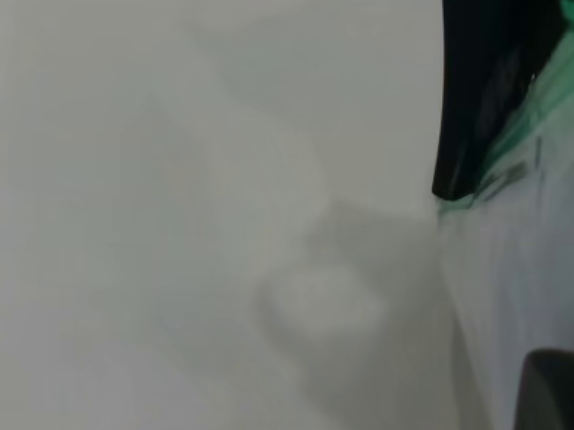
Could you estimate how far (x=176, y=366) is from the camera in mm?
342

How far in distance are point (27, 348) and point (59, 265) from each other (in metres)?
0.042

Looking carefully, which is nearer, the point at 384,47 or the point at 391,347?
the point at 391,347

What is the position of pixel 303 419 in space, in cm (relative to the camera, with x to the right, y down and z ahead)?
(0.6, 7.3, 32.2)

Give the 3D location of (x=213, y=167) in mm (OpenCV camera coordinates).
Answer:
(-34, -22, 409)

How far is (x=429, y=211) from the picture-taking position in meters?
0.377

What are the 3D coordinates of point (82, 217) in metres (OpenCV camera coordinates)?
(-0.091, 0.001, 0.398)

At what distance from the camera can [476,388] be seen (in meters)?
0.321

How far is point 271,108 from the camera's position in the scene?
430mm

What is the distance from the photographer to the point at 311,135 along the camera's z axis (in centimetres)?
41.6

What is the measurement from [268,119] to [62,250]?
0.115 meters

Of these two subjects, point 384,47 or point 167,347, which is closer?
point 167,347

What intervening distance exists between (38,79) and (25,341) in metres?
0.164

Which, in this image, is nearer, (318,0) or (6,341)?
(6,341)

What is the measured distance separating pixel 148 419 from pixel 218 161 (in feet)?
0.431

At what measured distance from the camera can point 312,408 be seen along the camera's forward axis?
32.4 centimetres

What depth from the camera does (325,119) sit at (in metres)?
0.422

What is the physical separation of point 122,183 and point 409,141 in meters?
0.132

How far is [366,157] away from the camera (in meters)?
0.402

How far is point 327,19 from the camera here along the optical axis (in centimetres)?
47.0

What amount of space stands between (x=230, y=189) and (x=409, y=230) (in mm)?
82
